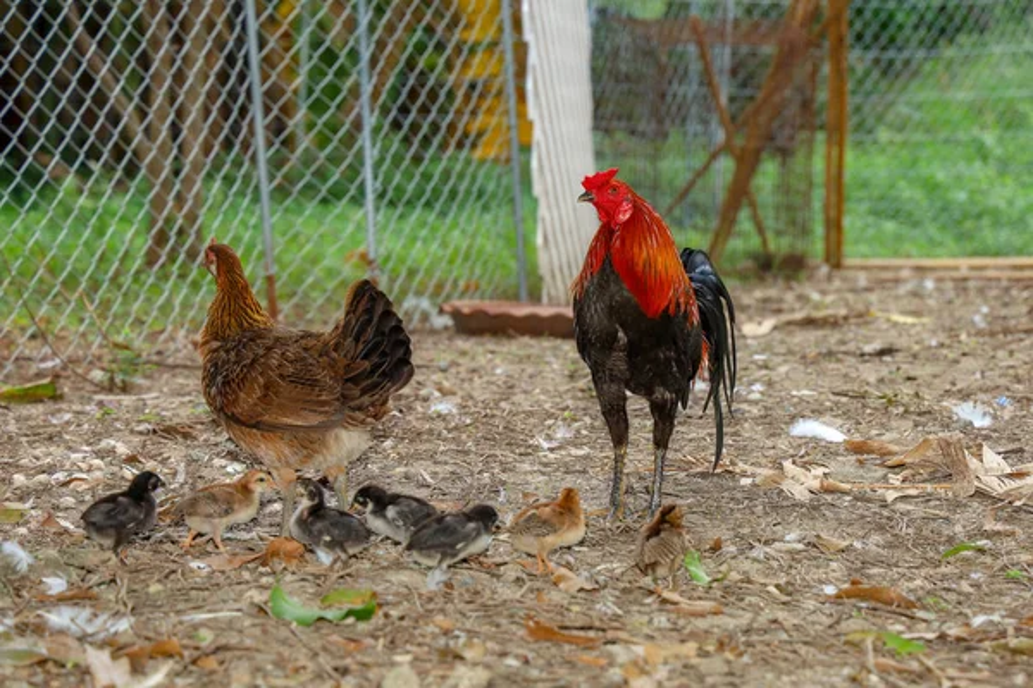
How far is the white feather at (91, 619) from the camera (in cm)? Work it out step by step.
Opposite edges: (38, 614), (131, 624)
Physical span ≈ 26.8 cm
Apparent span = √((131 - 38)² + (624 - 614)²) = 94 px
Focal length ≈ 1150 px
Distance = focal length · physical span / apparent span = 1150 · 26.8 / 94 = 327.9 cm
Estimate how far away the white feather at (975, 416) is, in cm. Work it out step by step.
Opposite edges: (955, 405), (992, 424)
Physical span ≈ 20.1 cm
Apparent span = √((992 - 955)² + (424 - 405)²) = 42 px
Distance = focal length · physical span / apparent span = 1150 · 20.1 / 42 = 550.4 cm
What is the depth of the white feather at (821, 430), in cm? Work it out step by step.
Opposite edges: (789, 427), (847, 436)
Physical span ≈ 27.7 cm
Apparent span = √((847 - 789)² + (436 - 427)²) = 59 px
Distance = focal length · physical span / apparent span = 1150 · 27.7 / 59 = 539.9 cm
